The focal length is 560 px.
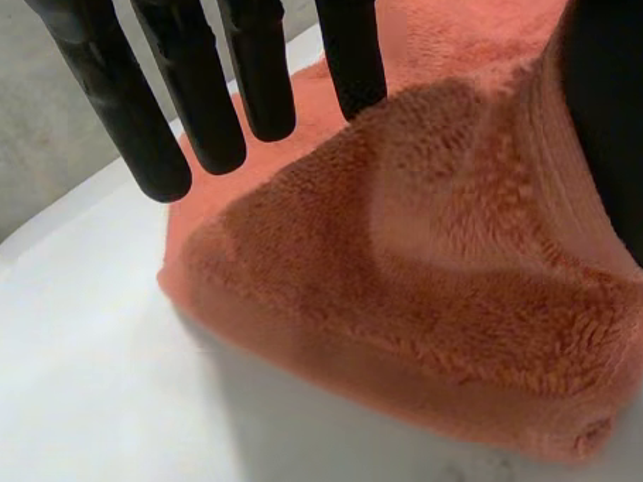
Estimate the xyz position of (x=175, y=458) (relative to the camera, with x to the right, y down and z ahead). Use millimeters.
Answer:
(-40, 60, 154)

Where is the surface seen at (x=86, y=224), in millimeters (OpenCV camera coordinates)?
(-174, -13, 418)

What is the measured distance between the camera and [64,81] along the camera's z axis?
57.6cm

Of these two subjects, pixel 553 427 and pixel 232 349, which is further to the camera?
pixel 232 349

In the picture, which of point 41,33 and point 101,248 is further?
point 41,33

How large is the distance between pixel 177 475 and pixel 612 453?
0.108 m

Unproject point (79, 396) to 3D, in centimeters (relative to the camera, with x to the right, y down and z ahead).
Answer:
(-9.1, 5.9, 21.1)

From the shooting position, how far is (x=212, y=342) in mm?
192

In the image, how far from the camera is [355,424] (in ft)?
0.427

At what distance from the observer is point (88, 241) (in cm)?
37.9

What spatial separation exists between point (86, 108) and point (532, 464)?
0.596 metres

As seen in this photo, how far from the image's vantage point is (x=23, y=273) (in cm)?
40.3

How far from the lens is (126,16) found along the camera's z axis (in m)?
0.568

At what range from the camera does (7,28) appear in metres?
0.547

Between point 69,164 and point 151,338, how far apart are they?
45.8 centimetres

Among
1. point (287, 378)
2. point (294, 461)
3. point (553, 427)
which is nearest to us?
point (553, 427)

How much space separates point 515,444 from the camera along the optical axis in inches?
4.05

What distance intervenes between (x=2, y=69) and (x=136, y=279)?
408 millimetres

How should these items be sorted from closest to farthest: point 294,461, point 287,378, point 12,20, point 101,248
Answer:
point 294,461
point 287,378
point 101,248
point 12,20

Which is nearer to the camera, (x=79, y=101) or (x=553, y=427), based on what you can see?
(x=553, y=427)

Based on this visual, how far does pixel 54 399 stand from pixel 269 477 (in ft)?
0.420

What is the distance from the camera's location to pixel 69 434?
193 millimetres

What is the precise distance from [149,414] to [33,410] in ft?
0.245
